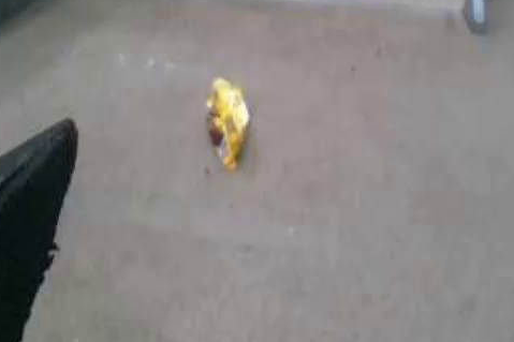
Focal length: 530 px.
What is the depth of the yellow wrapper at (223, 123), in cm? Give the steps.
True span ~ 7.8 cm
Edge pixels: (207, 123), (250, 123)
Apparent span = 250 - 207 = 43 px
Distance from the camera = focal length * true span / apparent span = 530 * 7.8 / 43 = 96.1 cm
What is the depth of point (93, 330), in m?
0.609
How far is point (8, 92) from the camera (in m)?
1.099
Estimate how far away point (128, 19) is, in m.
1.426
